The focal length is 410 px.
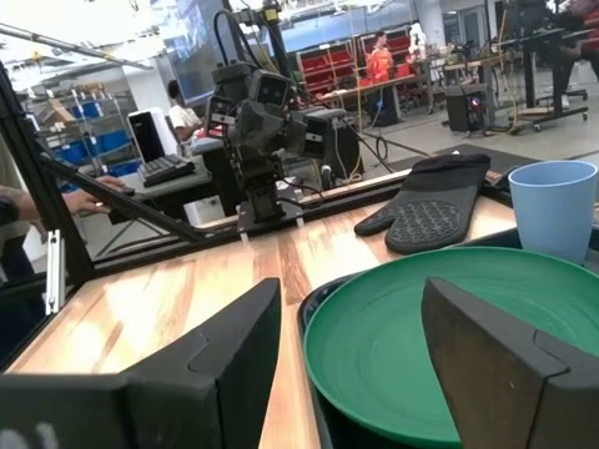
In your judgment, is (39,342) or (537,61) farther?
(537,61)

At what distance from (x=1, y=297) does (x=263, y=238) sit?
474 millimetres

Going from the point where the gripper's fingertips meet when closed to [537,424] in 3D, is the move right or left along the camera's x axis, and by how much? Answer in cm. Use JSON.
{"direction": "right", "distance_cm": 2.2}

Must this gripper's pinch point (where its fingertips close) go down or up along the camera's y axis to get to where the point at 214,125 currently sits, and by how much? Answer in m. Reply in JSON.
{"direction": "up", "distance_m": 0.161}

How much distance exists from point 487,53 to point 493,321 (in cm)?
421.7

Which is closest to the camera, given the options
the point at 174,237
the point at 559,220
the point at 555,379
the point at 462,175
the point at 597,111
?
the point at 555,379

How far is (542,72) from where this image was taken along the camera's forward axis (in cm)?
352.0

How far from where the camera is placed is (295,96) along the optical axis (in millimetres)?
646

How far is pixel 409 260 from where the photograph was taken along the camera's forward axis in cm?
46.2

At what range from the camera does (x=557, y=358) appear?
0.201 feet

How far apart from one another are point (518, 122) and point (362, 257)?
3490 millimetres

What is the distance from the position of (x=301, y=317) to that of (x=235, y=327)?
1.241ft

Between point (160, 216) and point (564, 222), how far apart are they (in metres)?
0.62

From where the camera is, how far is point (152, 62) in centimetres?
387.7

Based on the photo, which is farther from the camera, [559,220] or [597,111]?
[597,111]

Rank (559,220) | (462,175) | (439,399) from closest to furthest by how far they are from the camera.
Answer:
(439,399), (559,220), (462,175)

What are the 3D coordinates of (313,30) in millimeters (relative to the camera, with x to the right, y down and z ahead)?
(141, -1881, 3888)

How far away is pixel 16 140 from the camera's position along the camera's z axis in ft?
2.10

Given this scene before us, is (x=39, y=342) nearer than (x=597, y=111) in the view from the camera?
Yes

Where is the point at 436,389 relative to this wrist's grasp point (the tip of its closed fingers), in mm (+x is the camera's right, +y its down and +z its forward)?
(93, 110, 201)

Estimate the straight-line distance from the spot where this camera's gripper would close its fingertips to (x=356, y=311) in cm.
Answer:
32.2

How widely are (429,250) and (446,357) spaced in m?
0.46

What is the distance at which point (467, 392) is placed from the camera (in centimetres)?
7.9

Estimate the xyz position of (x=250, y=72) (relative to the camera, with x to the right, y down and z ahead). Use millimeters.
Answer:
(-77, -239, 635)

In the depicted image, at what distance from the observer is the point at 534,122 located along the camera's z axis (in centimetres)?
333.9

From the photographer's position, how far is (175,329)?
0.51 metres

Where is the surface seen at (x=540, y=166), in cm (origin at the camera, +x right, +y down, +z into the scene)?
(26.6, -6.4, 43.2)
